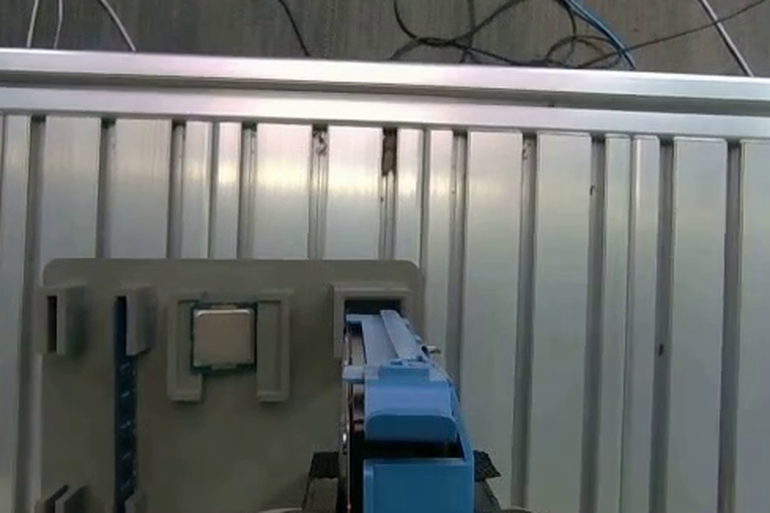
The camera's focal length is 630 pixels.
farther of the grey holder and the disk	the grey holder
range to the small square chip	33 centimetres
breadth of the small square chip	3 centimetres
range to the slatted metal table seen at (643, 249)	36 centimetres
